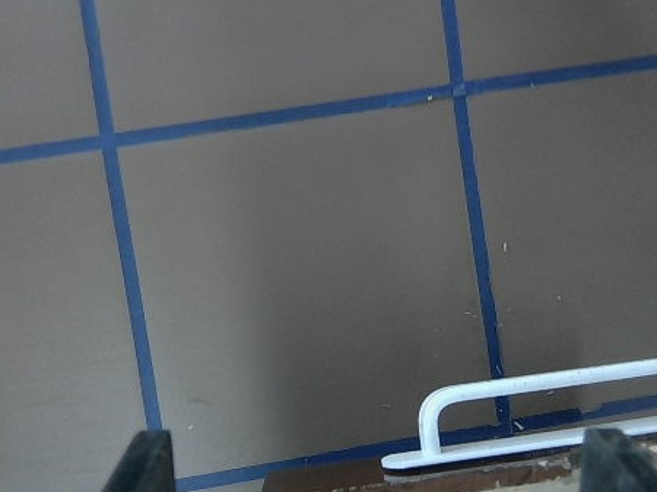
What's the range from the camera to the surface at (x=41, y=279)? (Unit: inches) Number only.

18

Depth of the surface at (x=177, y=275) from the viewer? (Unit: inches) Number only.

18

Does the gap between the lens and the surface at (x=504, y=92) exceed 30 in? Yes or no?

No

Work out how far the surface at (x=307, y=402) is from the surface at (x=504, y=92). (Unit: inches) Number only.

10

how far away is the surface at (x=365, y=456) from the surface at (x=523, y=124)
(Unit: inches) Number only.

10

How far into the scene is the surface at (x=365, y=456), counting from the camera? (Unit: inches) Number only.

18

